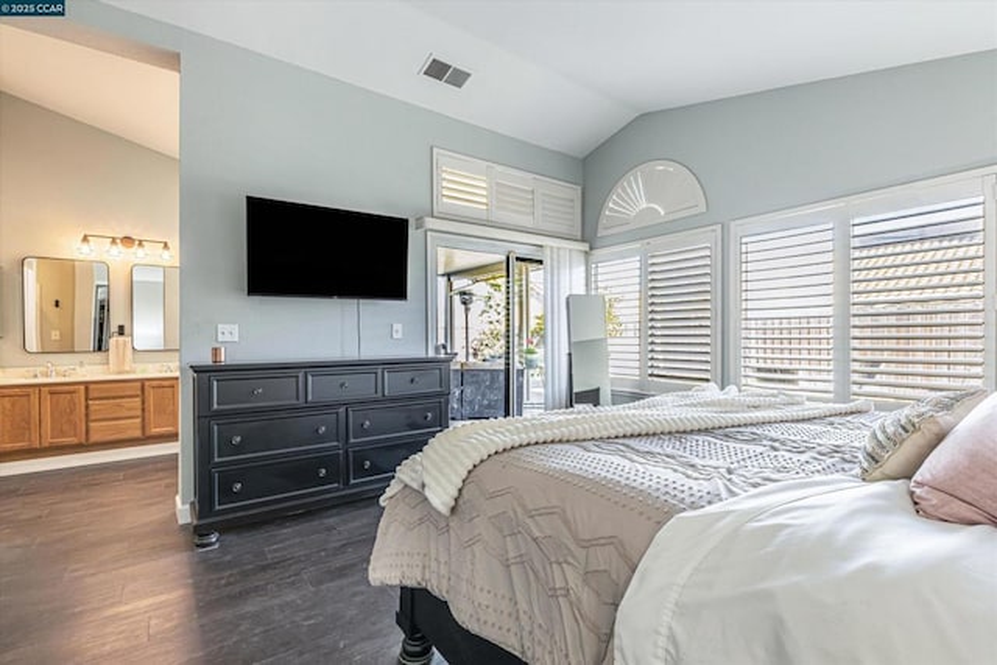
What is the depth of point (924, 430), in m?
1.054
